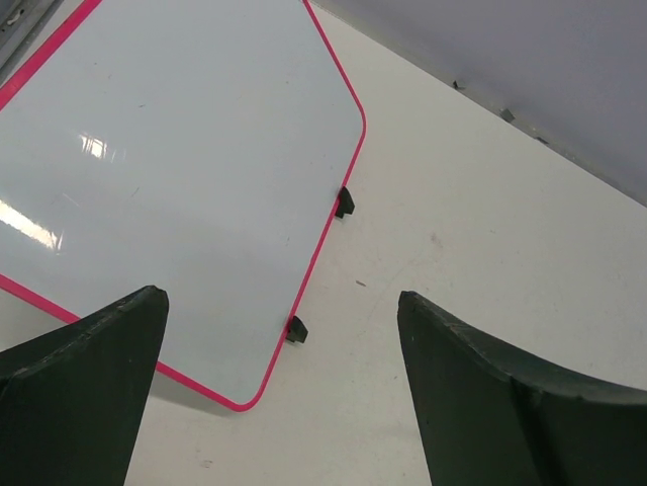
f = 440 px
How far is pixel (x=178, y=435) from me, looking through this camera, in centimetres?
35.0 centimetres
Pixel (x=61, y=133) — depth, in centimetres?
22.6 centimetres
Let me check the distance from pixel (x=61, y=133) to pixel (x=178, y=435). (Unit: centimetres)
25.2 centimetres
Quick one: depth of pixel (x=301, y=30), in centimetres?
40.3 centimetres
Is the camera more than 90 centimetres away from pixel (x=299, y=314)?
no
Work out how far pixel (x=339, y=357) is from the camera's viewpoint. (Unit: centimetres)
43.9 centimetres
